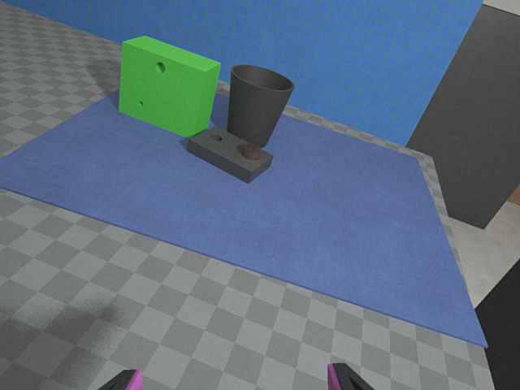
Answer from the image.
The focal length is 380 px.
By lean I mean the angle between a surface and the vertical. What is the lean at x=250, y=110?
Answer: 8 degrees
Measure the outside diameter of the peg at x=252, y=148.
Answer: 2.2 cm
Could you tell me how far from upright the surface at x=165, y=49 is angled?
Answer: 90 degrees
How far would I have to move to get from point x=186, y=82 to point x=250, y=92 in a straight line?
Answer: 7.3 cm
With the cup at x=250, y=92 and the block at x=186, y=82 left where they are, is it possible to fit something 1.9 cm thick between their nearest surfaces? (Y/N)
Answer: N
